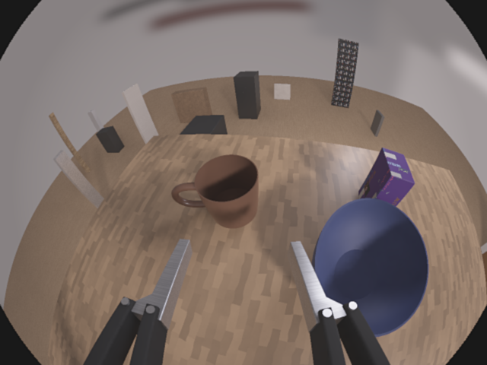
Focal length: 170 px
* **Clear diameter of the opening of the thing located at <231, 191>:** 0.071m
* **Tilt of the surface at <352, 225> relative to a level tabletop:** 49 degrees
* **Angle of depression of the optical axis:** 49 degrees
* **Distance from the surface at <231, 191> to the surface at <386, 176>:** 0.210m
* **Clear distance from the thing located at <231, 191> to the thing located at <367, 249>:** 0.080m
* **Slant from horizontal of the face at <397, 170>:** 0 degrees
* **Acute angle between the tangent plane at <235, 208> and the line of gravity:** 2 degrees
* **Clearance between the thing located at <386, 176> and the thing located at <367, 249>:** 0.008m
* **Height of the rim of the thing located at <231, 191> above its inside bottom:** 0.062m
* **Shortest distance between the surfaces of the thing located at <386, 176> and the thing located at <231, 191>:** 0.147m
